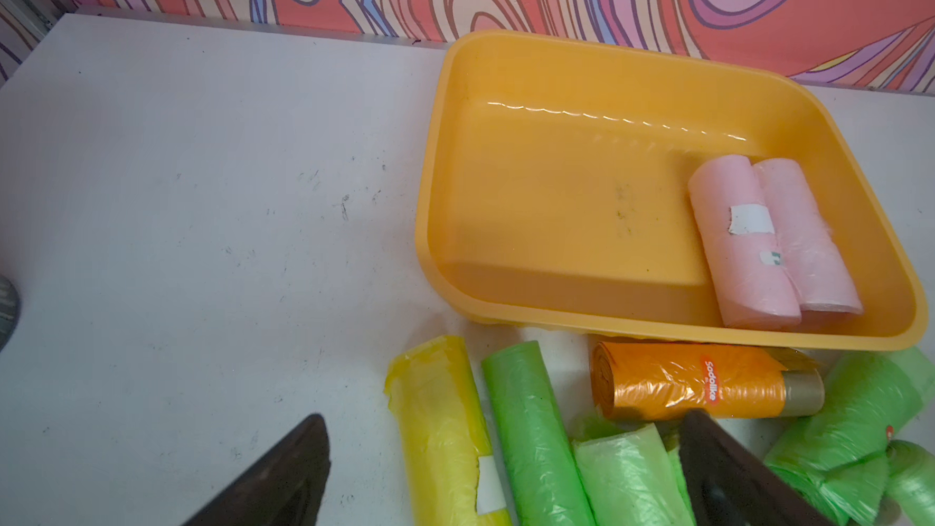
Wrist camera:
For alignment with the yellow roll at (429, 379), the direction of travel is left.
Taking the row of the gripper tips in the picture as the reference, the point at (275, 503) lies below it.
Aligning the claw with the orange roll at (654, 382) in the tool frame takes 9.7 cm right and 8.9 cm down.
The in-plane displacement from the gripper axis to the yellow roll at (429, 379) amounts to 4.0 cm left and 7.2 cm down.
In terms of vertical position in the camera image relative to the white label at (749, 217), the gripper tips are further down.
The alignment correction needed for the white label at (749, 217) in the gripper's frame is 20.0 cm right and 2.8 cm down.
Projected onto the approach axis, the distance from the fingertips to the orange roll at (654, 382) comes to 9.7 cm.
